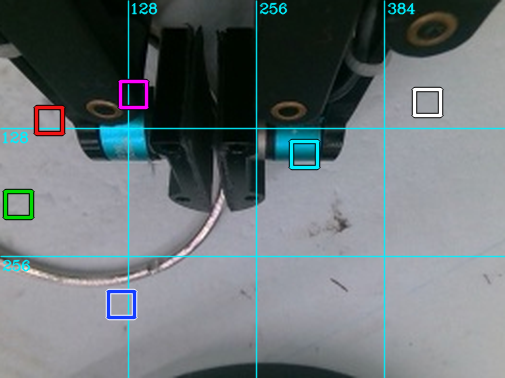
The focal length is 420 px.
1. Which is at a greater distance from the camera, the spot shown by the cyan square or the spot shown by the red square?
The spot shown by the red square.
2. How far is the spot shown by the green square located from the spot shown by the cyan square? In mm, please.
roughly 90 mm
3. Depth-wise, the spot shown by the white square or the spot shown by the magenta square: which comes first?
The spot shown by the magenta square, I think.
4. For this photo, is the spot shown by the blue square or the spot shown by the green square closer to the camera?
The spot shown by the green square is closest.
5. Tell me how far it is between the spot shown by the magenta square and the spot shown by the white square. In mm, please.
78 mm
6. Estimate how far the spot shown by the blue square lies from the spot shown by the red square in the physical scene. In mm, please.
Estimated: 69 mm.
